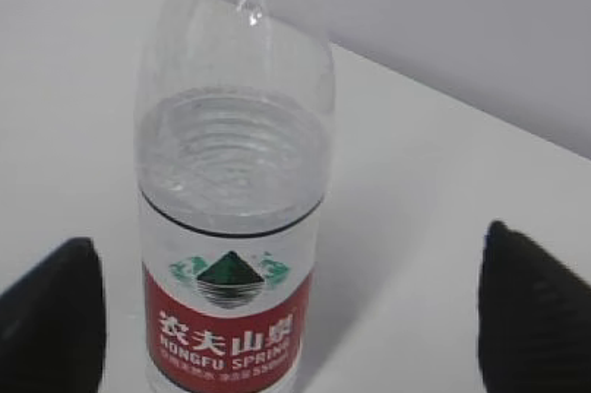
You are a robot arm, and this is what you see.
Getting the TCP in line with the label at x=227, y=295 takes 0.019 m to the left and 0.068 m down.
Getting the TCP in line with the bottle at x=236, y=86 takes 0.014 m to the left and 0.003 m up.
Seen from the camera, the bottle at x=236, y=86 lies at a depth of 0.196 m.
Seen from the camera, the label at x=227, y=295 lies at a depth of 0.226 m.
